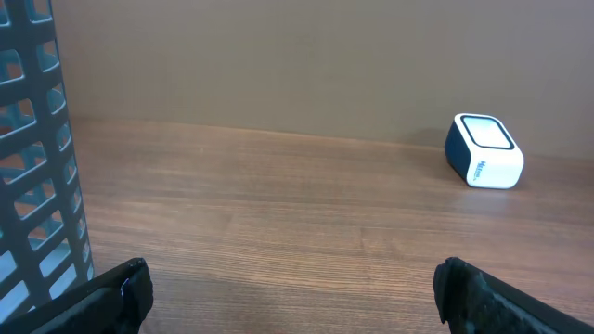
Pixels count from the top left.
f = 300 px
| the spot at pixel 411,237 vs the spot at pixel 406,51 nearer | spot at pixel 411,237 |
| the spot at pixel 359,217 vs the spot at pixel 457,87 nearer | spot at pixel 359,217 |
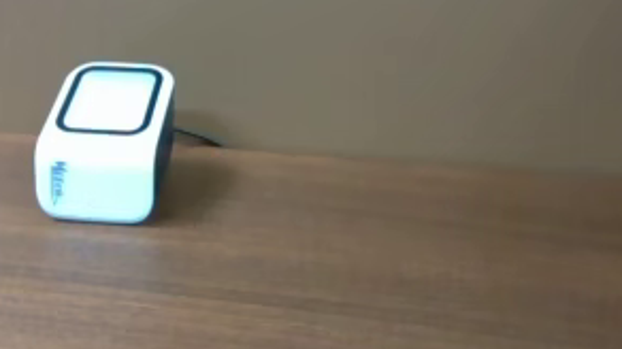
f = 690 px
| the spot at pixel 9,281 vs the spot at pixel 271,188 nearer | spot at pixel 9,281 |
| the spot at pixel 224,52 vs the spot at pixel 128,179 nearer | spot at pixel 128,179 |
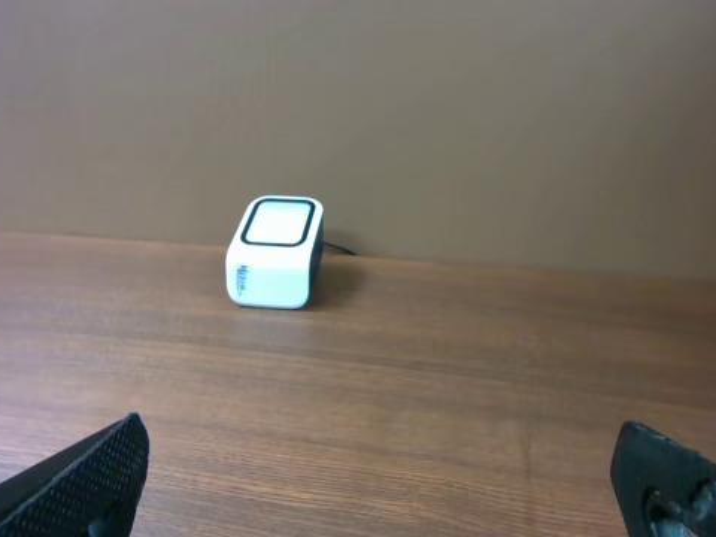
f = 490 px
| the spot at pixel 633,388 vs the spot at pixel 287,308 nearer | spot at pixel 633,388 |
| the spot at pixel 342,23 vs the spot at pixel 161,185 nearer | spot at pixel 342,23 |
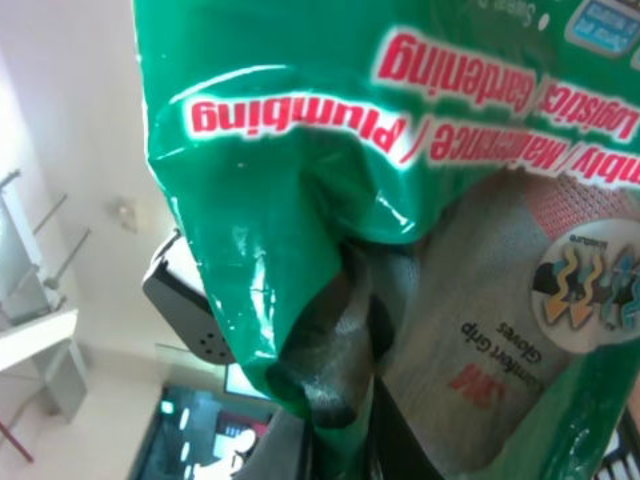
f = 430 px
| the spot at pixel 283,279 vs the spot at pixel 59,51 nearer | spot at pixel 283,279 |
| the spot at pixel 111,332 vs the spot at pixel 40,154 nearer | spot at pixel 40,154 |
